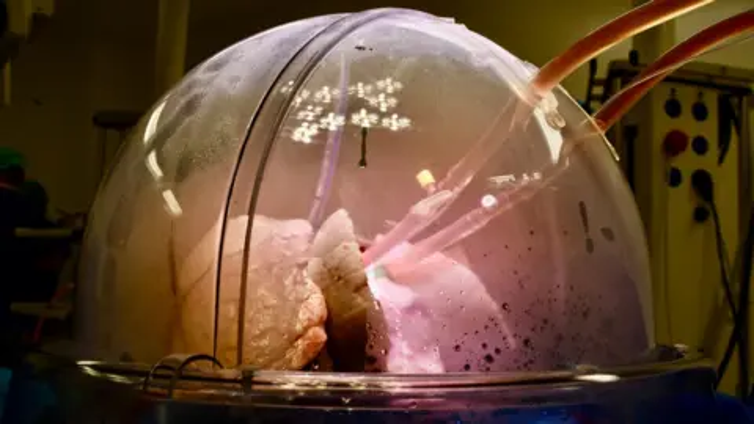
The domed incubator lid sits 1095 millimeters from the camera.
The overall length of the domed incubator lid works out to 450 millimeters.
